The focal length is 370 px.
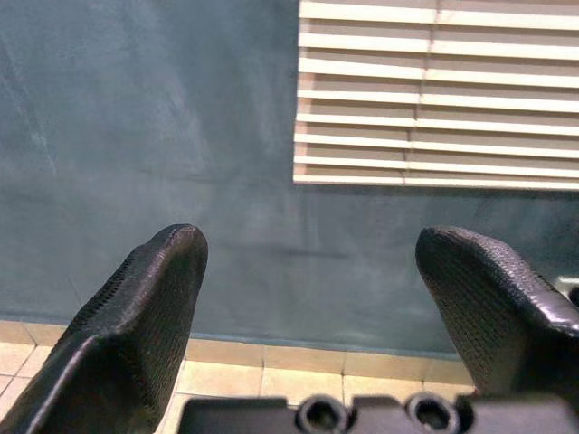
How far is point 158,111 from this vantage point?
49.2 centimetres

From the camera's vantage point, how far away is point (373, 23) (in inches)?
14.66

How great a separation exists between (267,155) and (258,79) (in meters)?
0.108

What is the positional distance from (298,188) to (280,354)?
448 mm

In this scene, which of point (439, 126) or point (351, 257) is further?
point (351, 257)

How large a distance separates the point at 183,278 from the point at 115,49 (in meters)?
0.463

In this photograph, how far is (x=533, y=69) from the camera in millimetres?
396

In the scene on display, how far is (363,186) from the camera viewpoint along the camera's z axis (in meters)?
0.544

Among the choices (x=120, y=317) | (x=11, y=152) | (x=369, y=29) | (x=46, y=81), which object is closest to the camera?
(x=120, y=317)

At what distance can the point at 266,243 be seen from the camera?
624 millimetres

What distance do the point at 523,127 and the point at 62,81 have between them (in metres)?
0.578

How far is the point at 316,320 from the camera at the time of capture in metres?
0.757

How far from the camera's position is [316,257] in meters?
0.637

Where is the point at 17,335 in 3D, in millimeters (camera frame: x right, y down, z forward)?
(-627, 284, 841)

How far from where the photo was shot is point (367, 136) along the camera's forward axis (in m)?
0.446

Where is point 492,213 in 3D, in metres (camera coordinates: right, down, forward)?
(0.310, 0.002, 0.560)

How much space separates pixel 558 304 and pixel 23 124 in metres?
0.637

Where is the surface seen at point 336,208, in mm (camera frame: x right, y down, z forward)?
(72, -7, 570)

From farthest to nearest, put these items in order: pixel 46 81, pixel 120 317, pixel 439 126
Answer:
pixel 46 81 > pixel 439 126 > pixel 120 317

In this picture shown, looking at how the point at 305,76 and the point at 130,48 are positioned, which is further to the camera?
the point at 130,48

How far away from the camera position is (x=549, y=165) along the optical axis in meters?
0.465

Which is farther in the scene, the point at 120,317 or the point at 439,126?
the point at 439,126

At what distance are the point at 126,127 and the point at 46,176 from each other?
174mm
